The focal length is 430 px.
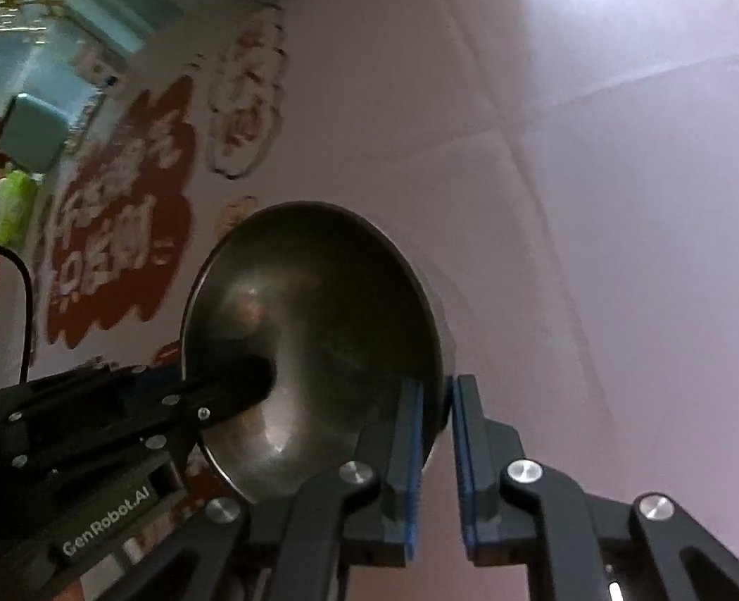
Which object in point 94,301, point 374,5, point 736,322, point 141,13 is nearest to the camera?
point 736,322

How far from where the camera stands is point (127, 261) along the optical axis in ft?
1.200

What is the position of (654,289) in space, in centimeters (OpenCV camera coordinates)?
(13.3, -0.4, 17.1)

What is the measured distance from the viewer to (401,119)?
255 mm

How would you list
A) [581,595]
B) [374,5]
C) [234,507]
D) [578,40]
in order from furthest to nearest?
[374,5] → [578,40] → [234,507] → [581,595]

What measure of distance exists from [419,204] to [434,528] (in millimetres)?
176

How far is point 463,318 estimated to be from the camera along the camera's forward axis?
8.36 inches

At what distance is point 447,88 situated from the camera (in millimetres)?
244

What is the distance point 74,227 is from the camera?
453mm

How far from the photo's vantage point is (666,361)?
162 mm

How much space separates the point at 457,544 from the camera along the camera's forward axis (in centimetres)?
19.1

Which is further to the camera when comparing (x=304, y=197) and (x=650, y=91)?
(x=304, y=197)

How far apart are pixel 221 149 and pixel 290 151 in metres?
0.081

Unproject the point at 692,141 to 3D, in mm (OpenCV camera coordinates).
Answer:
(170, -84, 169)

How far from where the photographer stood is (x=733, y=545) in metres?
0.124

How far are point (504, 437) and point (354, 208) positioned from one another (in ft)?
0.621

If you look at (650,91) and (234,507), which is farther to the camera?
(650,91)

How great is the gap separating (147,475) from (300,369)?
7.6 centimetres

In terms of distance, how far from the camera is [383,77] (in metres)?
0.269

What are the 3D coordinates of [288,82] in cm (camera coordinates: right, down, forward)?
(-7.2, -17.5, 31.5)

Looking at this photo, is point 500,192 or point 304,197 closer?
point 500,192

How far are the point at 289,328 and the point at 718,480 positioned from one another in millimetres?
206

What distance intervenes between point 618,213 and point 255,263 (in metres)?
0.171
